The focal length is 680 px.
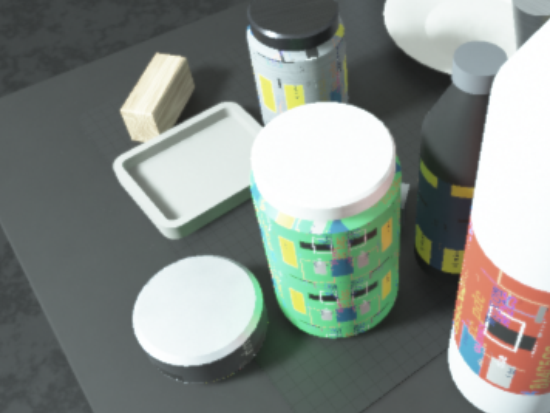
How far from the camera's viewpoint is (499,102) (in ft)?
0.880

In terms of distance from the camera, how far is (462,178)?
40.1 cm

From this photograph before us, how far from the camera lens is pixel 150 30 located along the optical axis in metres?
1.894

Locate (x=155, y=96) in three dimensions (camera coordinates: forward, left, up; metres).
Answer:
(0.600, 0.096, 0.090)

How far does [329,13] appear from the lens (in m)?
0.522

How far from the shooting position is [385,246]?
0.409 meters

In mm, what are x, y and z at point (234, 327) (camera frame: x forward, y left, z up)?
(451, 25, -78)

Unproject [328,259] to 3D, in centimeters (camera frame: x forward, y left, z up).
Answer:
(39.5, -3.1, -3.0)

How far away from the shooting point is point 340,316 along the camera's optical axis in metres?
0.445

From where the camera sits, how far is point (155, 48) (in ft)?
2.308

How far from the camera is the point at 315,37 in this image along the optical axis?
513 mm

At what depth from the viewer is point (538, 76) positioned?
9.76 inches
